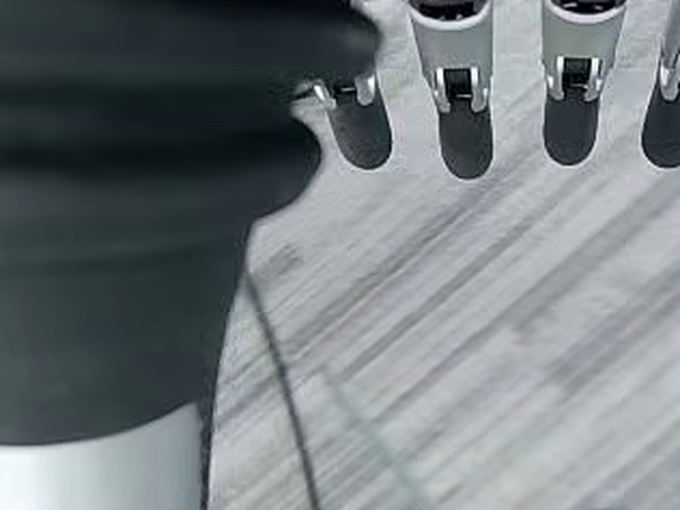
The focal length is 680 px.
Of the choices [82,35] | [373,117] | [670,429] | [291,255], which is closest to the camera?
[82,35]

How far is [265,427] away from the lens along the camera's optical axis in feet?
1.848

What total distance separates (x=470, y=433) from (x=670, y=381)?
0.157m

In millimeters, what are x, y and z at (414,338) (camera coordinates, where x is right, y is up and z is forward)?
(59, -67, 537)

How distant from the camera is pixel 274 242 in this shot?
58.8 centimetres

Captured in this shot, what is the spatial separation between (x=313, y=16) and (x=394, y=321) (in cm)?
48.8

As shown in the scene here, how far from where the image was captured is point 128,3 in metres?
0.053

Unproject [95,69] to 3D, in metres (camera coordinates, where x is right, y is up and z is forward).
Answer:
(-0.017, 0.013, 0.053)

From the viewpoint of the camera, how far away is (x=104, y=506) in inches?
2.78

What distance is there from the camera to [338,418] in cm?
54.5

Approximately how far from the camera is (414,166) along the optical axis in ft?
1.843

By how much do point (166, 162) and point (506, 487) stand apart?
1.626ft

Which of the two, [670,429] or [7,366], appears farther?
[670,429]

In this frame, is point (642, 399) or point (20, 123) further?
point (642, 399)

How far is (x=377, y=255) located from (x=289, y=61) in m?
0.494

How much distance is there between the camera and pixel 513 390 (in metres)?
0.506

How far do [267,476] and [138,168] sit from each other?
53.5 cm

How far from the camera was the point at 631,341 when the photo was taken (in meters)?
0.485

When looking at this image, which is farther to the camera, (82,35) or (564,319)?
(564,319)

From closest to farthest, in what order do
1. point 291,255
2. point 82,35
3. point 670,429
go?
point 82,35, point 670,429, point 291,255

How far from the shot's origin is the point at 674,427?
0.465m

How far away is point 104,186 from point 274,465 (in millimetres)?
532

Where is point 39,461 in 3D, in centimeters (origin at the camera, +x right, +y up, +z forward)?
(-2.7, -1.9, 6.5)
